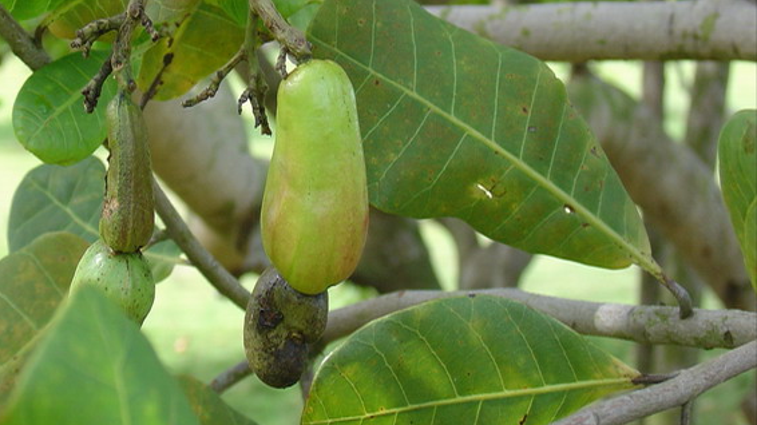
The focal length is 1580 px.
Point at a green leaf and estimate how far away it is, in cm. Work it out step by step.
Location: (475, 132)
Edges: (320, 10), (657, 274)
Size in the image = sqrt((657 - 320)^2 + (274 - 10)^2) = 428 px
True size: about 14.6 cm
Distance = focal length * true size / size in the image = 1580 * 14.6 / 428 = 53.9 cm
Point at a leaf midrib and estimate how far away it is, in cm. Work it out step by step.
Location: (475, 398)
Edges: (304, 422), (627, 380)
Size in the image = sqrt((627 - 304)^2 + (422 - 380)^2) = 326 px
True size: about 10.9 cm
Distance = focal length * true size / size in the image = 1580 * 10.9 / 326 = 52.8 cm
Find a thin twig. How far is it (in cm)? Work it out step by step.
Location: (198, 251)
Edges: (153, 182), (245, 308)
Size in the image = sqrt((245 - 153)^2 + (308 - 182)^2) = 156 px
True size: about 5.6 cm
Distance = focal length * true size / size in the image = 1580 * 5.6 / 156 = 56.7 cm
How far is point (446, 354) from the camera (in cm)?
51.5
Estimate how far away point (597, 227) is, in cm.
55.8
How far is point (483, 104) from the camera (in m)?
0.543
